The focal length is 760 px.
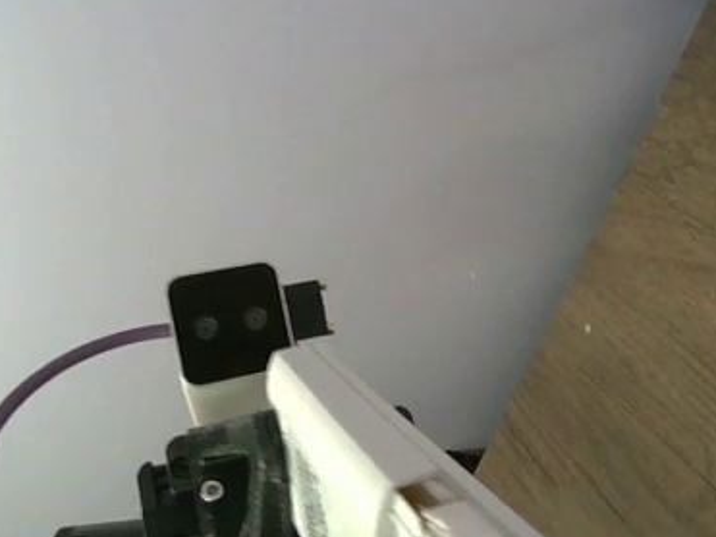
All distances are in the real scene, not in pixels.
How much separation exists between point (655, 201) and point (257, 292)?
1.265 ft

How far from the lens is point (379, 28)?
596 mm

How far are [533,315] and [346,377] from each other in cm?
57.8

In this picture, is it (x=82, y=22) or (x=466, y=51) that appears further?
(x=466, y=51)

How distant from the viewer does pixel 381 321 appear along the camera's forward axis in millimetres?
696

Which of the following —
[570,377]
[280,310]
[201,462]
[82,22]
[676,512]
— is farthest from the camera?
[570,377]

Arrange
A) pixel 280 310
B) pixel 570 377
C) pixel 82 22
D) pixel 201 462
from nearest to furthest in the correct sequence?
pixel 201 462 → pixel 280 310 → pixel 82 22 → pixel 570 377

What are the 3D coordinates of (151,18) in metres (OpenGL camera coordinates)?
(-0.147, 0.178, -0.564)

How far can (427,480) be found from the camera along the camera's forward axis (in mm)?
120

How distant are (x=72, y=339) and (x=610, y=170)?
19.45 inches

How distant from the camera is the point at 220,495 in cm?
23.6

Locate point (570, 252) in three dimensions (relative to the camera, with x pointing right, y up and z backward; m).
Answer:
(0.202, 0.015, -0.706)

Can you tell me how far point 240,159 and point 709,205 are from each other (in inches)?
13.98

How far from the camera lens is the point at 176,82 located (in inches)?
22.99

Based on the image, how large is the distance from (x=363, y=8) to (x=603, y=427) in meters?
0.365

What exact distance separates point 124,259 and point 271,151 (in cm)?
14.8

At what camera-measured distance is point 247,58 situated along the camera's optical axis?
1.925ft

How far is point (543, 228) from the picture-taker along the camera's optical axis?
2.268 feet

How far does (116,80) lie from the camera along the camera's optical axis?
57.6 centimetres

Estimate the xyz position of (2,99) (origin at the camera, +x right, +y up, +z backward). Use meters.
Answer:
(-0.253, 0.120, -0.566)

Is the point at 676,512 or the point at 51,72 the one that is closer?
the point at 676,512

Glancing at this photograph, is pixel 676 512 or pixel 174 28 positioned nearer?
pixel 676 512

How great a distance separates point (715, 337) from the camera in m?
0.466
